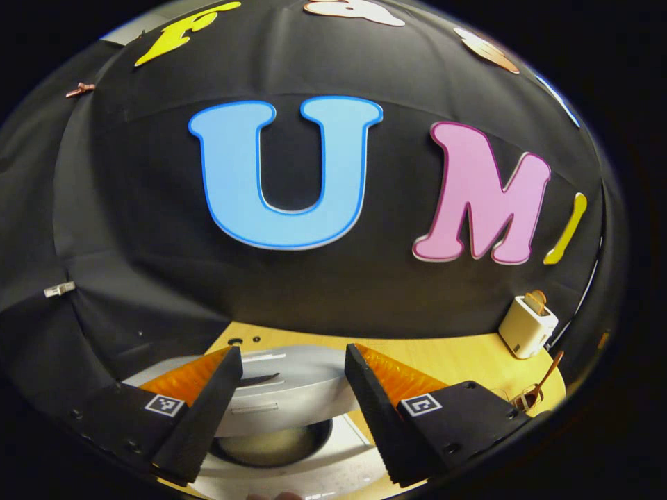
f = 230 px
Determine the distance from the spot at (428, 114) to the spot at (449, 291). (in inches)
17.2 in

When you look at this photo, can you tell me which of the two, the spot at (112, 210) or the spot at (130, 337), is positioned farther away from the camera that took it?
the spot at (130, 337)

Relative to the spot at (312, 225), how far back does the spot at (449, 291) sit? (in inches)
3.6 in

I'd like the distance from the camera to the spot at (416, 337). (in inches)
23.3 in

Which has the larger depth value, the spot at (428, 114) or the spot at (465, 201)?
the spot at (465, 201)

Tell me how far it is between the spot at (312, 225) and the spot at (416, 337). (in inches)
19.4 in

